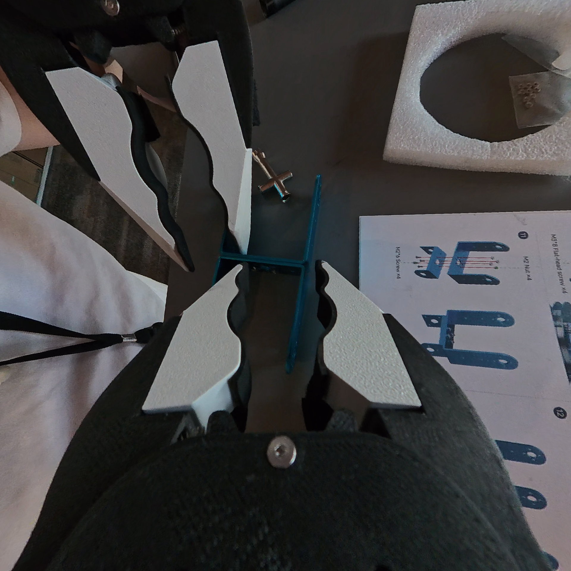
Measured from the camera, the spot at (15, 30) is 8.9 centimetres away.
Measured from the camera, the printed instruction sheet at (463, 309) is 14.1 centimetres away.
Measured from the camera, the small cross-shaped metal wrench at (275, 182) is 17.3 centimetres away.
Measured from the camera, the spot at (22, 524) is 16.4 centimetres away.
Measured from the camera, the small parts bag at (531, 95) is 15.8 centimetres away.
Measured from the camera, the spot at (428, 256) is 15.2 centimetres away.
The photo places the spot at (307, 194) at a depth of 17.6 centimetres.
